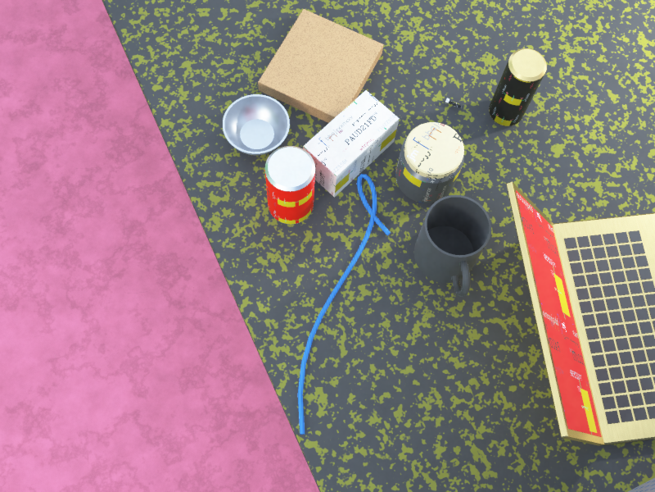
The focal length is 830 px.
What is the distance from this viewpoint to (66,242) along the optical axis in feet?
6.742

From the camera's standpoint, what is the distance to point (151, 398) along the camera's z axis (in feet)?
6.323

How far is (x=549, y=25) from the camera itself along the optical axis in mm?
1330

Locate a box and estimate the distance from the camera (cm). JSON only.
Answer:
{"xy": [351, 142], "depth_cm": 116.4}

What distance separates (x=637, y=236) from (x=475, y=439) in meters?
0.377

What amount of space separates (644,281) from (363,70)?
50.9 cm

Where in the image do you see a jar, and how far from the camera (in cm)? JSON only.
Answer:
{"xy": [430, 162], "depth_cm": 113.1}

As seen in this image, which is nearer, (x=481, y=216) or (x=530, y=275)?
(x=530, y=275)

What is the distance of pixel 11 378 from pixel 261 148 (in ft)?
3.442

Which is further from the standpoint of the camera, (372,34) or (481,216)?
(372,34)

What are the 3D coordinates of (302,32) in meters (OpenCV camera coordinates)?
(-0.038, -0.327, 1.279)

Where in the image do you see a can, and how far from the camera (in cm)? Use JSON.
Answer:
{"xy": [517, 86], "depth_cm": 115.7}

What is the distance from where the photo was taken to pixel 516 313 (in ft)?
3.803

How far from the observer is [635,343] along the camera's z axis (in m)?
1.136

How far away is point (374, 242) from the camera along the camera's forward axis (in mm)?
1189

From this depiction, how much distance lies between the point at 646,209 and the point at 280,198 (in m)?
0.542

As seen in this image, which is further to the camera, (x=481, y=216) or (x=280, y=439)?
(x=280, y=439)

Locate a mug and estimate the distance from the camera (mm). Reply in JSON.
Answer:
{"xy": [455, 236], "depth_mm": 1192}

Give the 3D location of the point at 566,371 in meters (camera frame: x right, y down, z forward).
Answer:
(0.288, 0.151, 1.007)

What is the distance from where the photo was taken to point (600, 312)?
1.151 m

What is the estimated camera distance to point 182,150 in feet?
4.036
